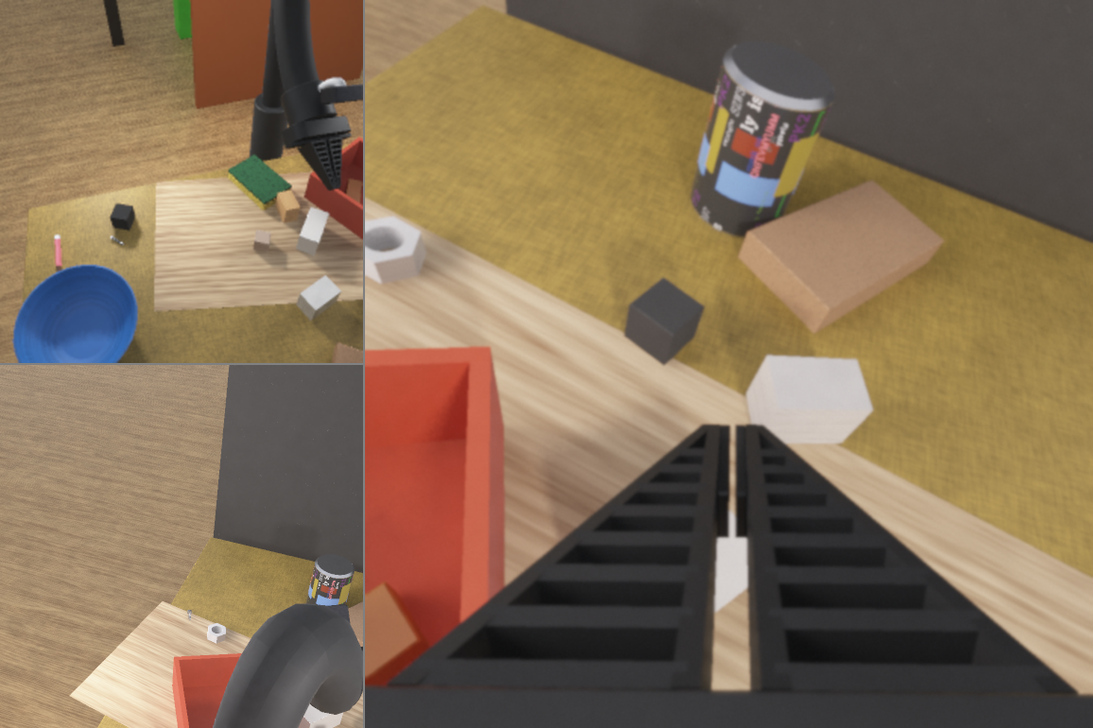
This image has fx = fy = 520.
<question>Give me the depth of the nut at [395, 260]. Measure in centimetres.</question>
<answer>Around 28.4cm.</answer>
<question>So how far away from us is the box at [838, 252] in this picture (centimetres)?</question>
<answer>Around 37.3cm.</answer>
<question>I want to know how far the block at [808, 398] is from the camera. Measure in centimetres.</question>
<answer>Around 27.4cm.</answer>
